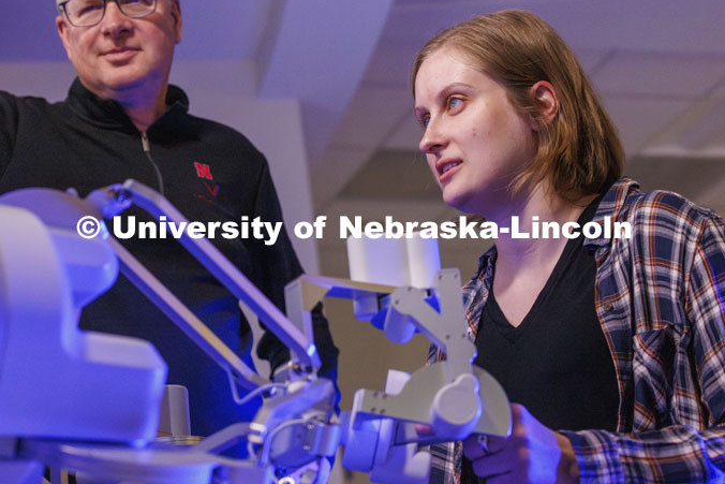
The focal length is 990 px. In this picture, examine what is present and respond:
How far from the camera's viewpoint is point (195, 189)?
1859 millimetres

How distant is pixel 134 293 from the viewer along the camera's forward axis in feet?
5.48

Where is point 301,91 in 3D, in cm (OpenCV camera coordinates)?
(-24, -60, 399)

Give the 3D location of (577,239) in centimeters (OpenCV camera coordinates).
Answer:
(30, 0, 138)

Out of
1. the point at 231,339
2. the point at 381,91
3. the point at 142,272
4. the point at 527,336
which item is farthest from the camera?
the point at 381,91

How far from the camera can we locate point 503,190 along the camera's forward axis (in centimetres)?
140

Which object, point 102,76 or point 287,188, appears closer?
point 102,76

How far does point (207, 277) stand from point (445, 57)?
592mm

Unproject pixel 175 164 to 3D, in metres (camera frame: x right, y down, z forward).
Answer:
(-0.35, -0.15, 1.88)

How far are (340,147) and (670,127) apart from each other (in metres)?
1.87

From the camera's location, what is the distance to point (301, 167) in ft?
12.9

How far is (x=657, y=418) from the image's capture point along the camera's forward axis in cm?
119

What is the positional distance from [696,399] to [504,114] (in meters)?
0.48

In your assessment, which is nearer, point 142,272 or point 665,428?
point 142,272

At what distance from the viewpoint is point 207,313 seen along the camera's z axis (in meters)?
1.72

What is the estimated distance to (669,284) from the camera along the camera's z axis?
119 centimetres

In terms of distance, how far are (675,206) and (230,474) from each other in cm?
72

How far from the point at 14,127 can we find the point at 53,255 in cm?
120

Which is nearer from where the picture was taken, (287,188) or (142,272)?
(142,272)

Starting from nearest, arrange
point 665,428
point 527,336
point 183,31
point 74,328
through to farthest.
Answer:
point 74,328 → point 665,428 → point 527,336 → point 183,31

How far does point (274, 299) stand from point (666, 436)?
0.99 meters

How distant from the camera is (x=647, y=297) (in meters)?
1.21

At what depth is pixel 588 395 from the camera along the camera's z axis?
4.10ft
